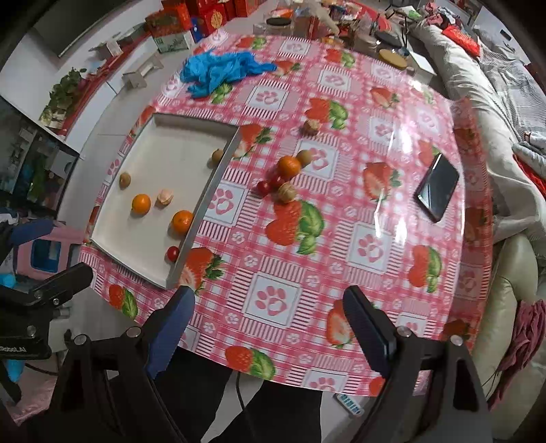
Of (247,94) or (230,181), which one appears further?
(247,94)

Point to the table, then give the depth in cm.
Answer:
(341, 239), 32.1 cm

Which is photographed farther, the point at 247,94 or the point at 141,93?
the point at 141,93

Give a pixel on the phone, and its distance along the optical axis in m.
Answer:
(436, 191), 0.316 m

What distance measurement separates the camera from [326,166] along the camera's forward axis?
34.4cm

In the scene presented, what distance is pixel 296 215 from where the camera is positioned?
331 millimetres

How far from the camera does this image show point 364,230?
321mm

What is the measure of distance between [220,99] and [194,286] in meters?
0.387

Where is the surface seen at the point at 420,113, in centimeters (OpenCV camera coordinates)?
(38.7, -30.3, 36.3)

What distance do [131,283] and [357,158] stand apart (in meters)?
0.479

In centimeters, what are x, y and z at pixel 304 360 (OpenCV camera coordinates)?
(5.8, 20.4, 28.7)

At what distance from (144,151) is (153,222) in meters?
0.168

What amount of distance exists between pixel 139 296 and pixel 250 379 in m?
0.773

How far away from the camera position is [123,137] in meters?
1.054

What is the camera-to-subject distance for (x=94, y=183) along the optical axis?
3.310 feet

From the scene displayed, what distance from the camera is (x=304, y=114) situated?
1.204 feet

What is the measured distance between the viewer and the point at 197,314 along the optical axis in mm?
309

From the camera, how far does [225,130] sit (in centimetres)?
34.8

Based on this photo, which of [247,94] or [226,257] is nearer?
[226,257]
